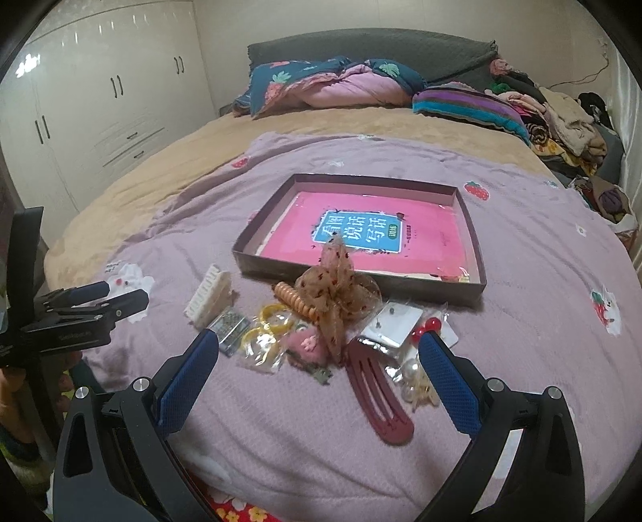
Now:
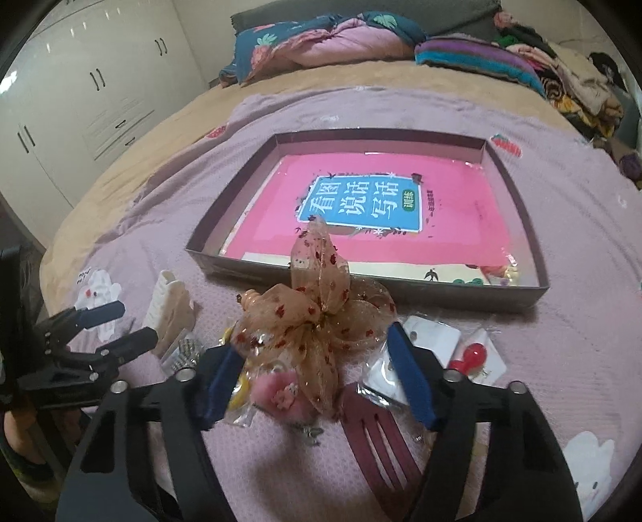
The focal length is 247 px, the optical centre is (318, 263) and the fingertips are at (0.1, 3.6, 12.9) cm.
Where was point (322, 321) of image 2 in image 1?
[335, 297]
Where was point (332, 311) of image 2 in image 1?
[342, 287]
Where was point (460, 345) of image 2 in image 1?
[422, 318]
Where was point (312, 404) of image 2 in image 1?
[328, 347]
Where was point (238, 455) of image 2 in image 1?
[269, 395]
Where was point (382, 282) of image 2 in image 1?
[373, 276]
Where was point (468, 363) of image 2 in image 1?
[427, 328]
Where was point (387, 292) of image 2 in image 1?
[376, 283]
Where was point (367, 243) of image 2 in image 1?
[362, 258]
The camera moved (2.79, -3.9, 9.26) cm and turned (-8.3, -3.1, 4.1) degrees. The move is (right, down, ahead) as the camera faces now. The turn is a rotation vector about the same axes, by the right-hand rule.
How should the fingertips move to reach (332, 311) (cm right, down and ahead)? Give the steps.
In image 1: (342, 287)
Lens distortion: small
Without the rotation = (342, 287) rotated by (8.3, 3.1, -4.1) degrees = (356, 249)
Disparity in y = 249 - 311 = -62 px
Pixels from centre = 249 - 263 = -14 px
Depth = (focal length × move down - pixels from centre × move ahead) / disparity = (247 × (-3.9) - (-14) × 9.26) / (-62) = (-963.3 - (-129.64)) / (-62) = -833.66 / (-62) = 13.4 cm
Right of the camera = (x - centre x) × depth / focal length = (332 - 318) × 13.4 / 247 = 0.8 cm
Down from the camera = (y - centre y) × depth / focal length = (311 - 263) × 13.4 / 247 = 2.6 cm
From the fingertips = (right, down, depth) - fingertips = (0.8, 2.6, 13.4) - (0.1, 3.6, 12.9) = (0.7, -1.0, 0.5) cm
If I closed now, would that point be between the fingertips? maybe
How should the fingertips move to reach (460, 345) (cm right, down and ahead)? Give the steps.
In image 1: (422, 318)
Lens distortion: too large to triangulate
Estimated depth ≈ 13.3 cm
Right of the camera ≈ 9.1 cm
Down from the camera ≈ 5.3 cm
From the fingertips = (right, down, depth) - fingertips = (9.1, 5.3, 13.3) - (0.1, 3.6, 12.9) = (9.0, 1.7, 0.4) cm
If I closed now, would that point be between the fingertips? no
